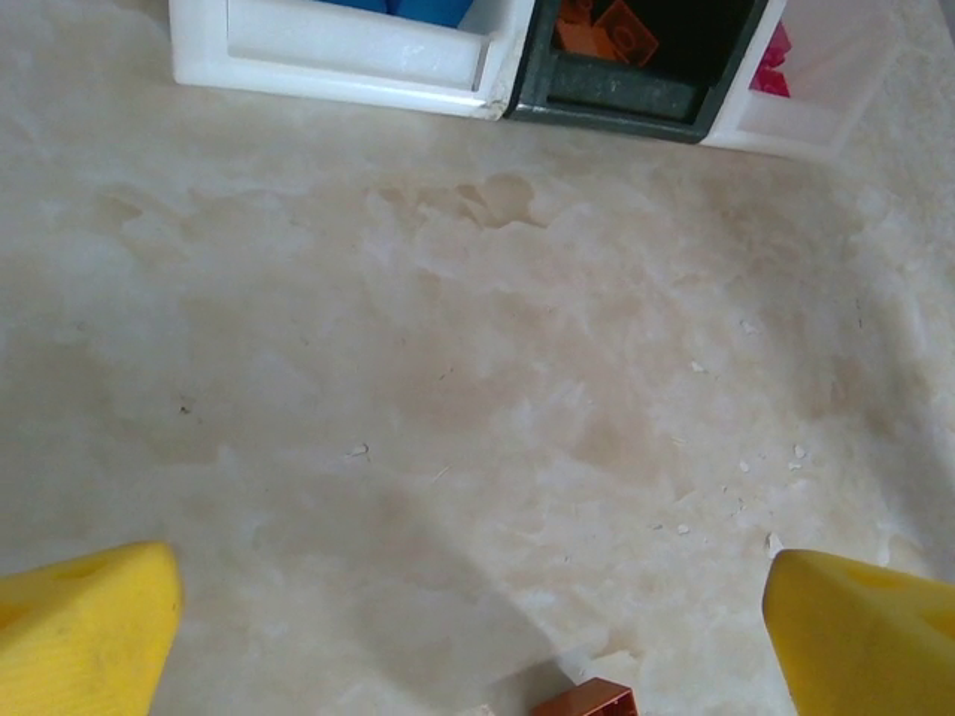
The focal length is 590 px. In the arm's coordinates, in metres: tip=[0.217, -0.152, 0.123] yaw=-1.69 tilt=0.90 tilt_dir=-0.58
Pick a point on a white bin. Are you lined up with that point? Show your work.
White bin: at (303, 48)
Spot straight below the gripper: (299, 565)
Offset right in the image ~ -0.025 m
Offset up in the image ~ 0.159 m
Image right, in the arm's axes = (cos(yaw), sin(yaw)) = (cos(-1.69), sin(-1.69)) = (-0.119, -0.993)
Image up, in the arm's axes = (-sin(yaw), cos(yaw)) = (0.993, -0.119)
Move = offset right * image right + offset up * image up = -0.025 * (-0.119, -0.993) + 0.159 * (0.993, -0.119) = (0.161, 0.006) m
New position = tip + move = (0.217, -0.152) + (0.161, 0.006) = (0.378, -0.146) m
Distance to move = sqrt(0.161**2 + 0.006**2) = 0.161 m
Lined up (within 0.02 m)? 0.161 >= 0.02, so no
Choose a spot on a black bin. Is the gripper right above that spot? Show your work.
Black bin: at (667, 97)
Spot straight below the gripper: (299, 565)
Offset right in the image ~ 0.138 m
Offset up in the image ~ 0.207 m
Image right, in the arm's axes = (cos(yaw), sin(yaw)) = (cos(-1.69), sin(-1.69)) = (-0.119, -0.993)
Image up, in the arm's axes = (-sin(yaw), cos(yaw)) = (0.993, -0.119)
Move = offset right * image right + offset up * image up = 0.138 * (-0.119, -0.993) + 0.207 * (0.993, -0.119) = (0.189, -0.162) m
New position = tip + move = (0.217, -0.152) + (0.189, -0.162) = (0.406, -0.314) m
Distance to move = sqrt(0.189**2 + (-0.162)**2) = 0.249 m
Lined up (within 0.02 m)? 0.249 >= 0.02, so no
